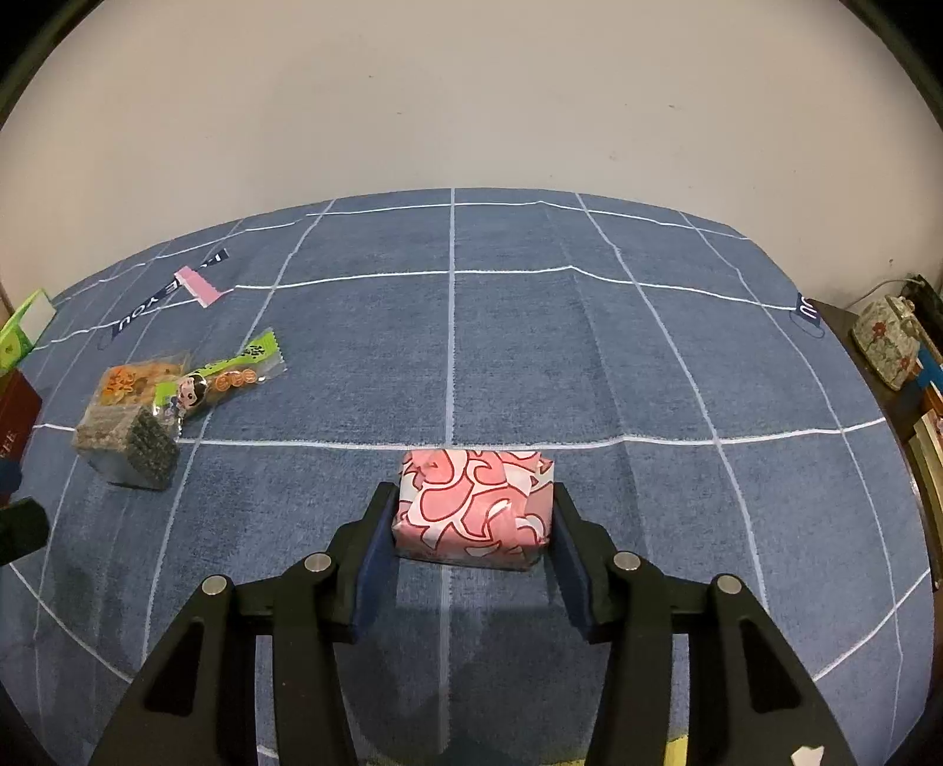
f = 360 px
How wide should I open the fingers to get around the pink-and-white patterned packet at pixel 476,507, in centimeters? roughly 4.7 centimeters
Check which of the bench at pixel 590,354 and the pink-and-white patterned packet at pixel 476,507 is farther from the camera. The bench is further.
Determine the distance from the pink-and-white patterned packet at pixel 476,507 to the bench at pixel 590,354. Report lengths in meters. They're about 0.107 meters apart.
